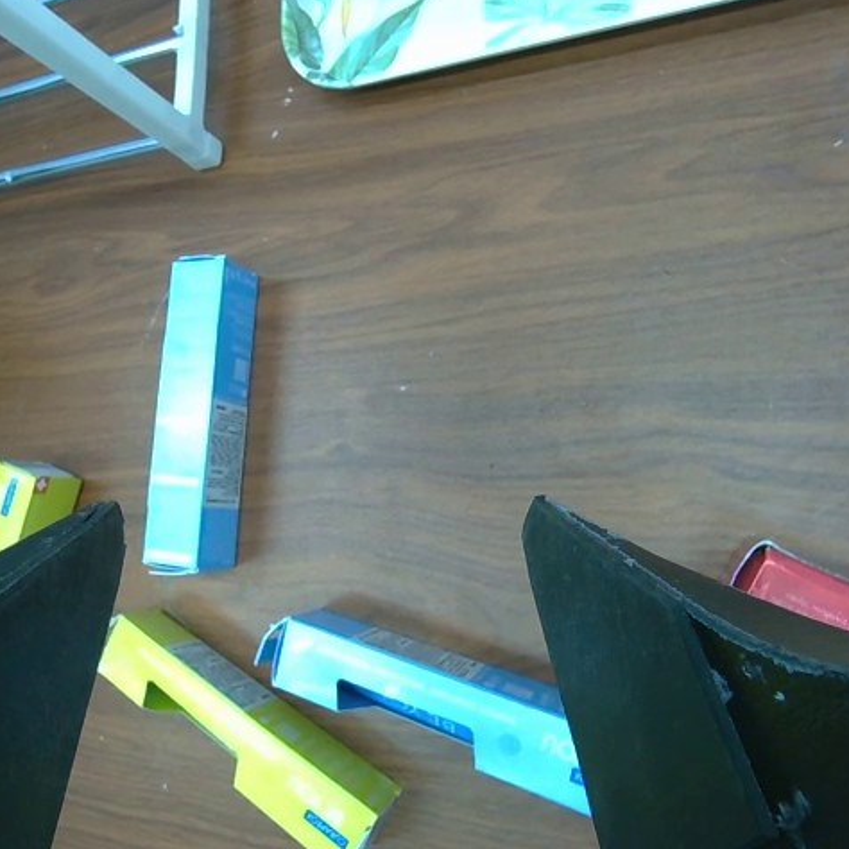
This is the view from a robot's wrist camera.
Prompt: Would turning the camera to the left make the shiny bar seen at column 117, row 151 drift toward the edge of the frame?
Response: No

Prompt: Dragging the shiny bar to the left in the image: toward the centre or away from the centre?
Response: Away from the centre

